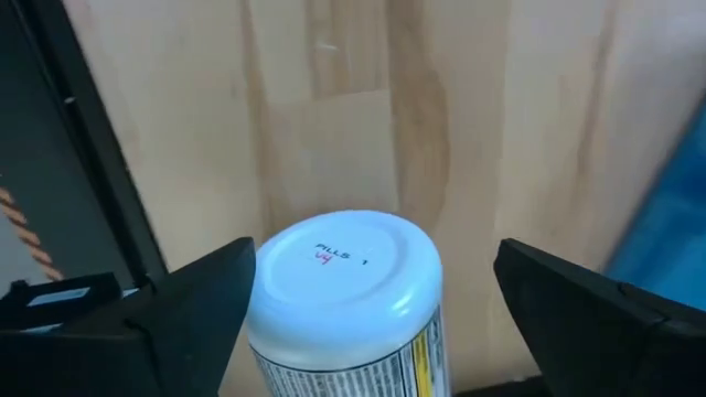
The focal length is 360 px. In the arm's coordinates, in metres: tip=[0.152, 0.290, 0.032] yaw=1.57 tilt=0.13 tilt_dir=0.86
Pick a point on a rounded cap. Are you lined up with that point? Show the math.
Rounded cap: pixel (348, 298)
Where the gripper would land: (385, 259)
Error right in the picture ≈ -0.012 m
Error up in the picture ≈ -0.003 m
Picture right, in the arm's axes = (cos(yaw), sin(yaw)) = (cos(1.57), sin(1.57)) = (0.001, 1.000)
Picture up, in the arm's axes = (-sin(yaw), cos(yaw)) = (-1.000, 0.001)
Move = error right · picture right + error up · picture up = -0.012 · (0.001, 1.000) + (-0.003) · (-1.000, 0.001) = (0.003, -0.012) m
New position = tip + move = (0.152, 0.290) + (0.003, -0.012) = (0.155, 0.278) m
Length of the move = √(0.003² + (-0.012)²) = 0.012 m
Lined up (within 0.02 m)? 0.012 < 0.02, so yes
